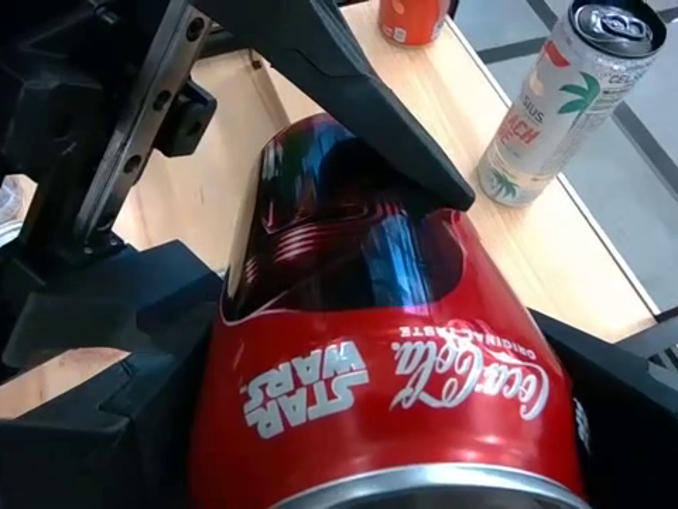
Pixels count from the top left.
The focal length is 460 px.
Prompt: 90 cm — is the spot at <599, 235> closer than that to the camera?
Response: yes

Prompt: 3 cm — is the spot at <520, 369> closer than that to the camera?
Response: no

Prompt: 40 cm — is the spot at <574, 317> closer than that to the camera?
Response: yes

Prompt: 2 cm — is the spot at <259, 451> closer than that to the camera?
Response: no

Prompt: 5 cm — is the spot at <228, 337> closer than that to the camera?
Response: no

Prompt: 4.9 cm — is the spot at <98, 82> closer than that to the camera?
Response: no

